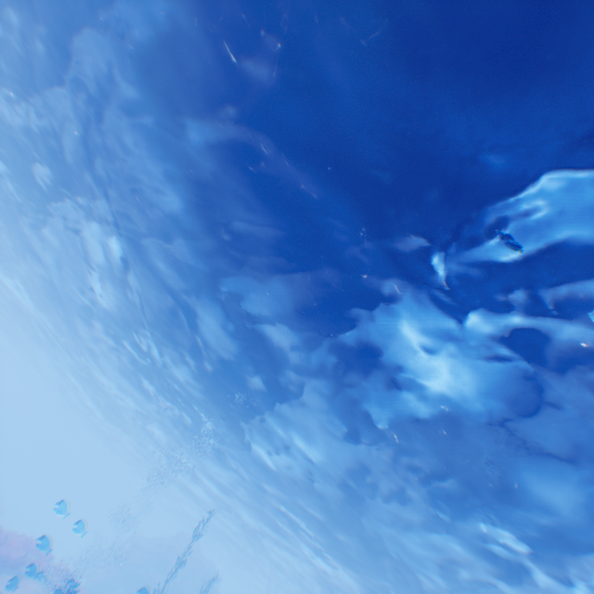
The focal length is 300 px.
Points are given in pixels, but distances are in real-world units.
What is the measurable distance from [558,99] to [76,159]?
15.9 m

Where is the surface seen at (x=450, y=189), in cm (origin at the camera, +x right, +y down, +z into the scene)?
(321, -224, 621)

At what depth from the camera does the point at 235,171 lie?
8766 mm

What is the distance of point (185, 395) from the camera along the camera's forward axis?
20.4 meters

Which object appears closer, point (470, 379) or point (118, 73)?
point (470, 379)

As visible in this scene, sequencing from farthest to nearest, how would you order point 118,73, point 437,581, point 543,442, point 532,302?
point 437,581
point 118,73
point 543,442
point 532,302

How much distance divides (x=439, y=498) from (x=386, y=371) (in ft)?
21.3

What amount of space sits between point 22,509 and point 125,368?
47.2 meters

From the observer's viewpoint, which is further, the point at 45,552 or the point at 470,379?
the point at 45,552

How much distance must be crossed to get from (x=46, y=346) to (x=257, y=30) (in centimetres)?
4340

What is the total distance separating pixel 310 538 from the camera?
73.1ft

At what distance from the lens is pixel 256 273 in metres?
10.5

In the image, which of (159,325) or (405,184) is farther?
(159,325)

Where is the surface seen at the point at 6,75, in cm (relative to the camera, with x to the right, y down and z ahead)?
(-1191, -906, 1216)

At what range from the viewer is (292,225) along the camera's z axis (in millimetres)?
8711

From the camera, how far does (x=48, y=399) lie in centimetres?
6394

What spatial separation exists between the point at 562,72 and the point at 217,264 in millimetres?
10106

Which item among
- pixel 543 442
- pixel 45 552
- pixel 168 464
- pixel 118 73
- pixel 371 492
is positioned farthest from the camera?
pixel 168 464

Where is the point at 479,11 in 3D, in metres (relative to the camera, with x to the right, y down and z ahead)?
(2.92, -4.58, 4.76)

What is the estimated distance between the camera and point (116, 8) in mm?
8039

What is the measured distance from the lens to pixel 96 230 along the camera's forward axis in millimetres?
14945

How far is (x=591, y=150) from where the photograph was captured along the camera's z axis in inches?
193

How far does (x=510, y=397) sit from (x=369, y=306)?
4369mm
